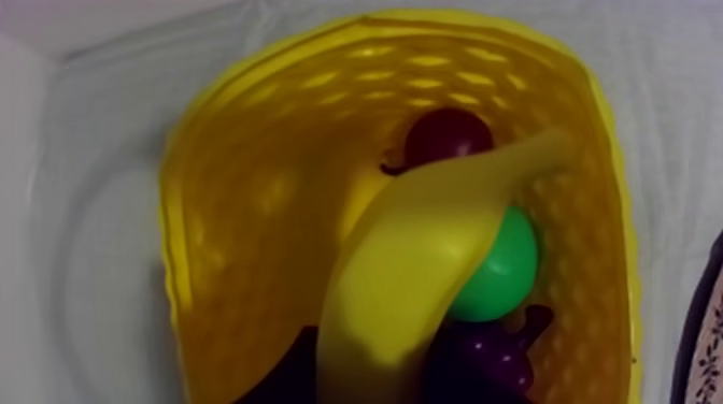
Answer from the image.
(1) How much farther than pixel (672, 23) is pixel (66, 336) from the camera, in cm? Tell me briefly.
Solution: That's about 5.4 centimeters.
(2) How much farther than pixel (523, 335) is pixel (61, 379) from the camera, in cm? Tell me briefly.
Solution: That's about 9.0 centimeters.
(3) How much farther than pixel (341, 119) is pixel (165, 74) from the camera, in cm? Tell me briefly.
Solution: That's about 6.9 centimeters.
(4) What's the 3D distance pixel (523, 335) to pixel (66, 336), in cm? Tell me briefly.
Solution: Somewhere around 37.8 centimeters.
(5) Guess how far pixel (144, 199) is from the lens. Measure in cm. Tell me briefly.
Solution: Its depth is about 29.5 centimeters.
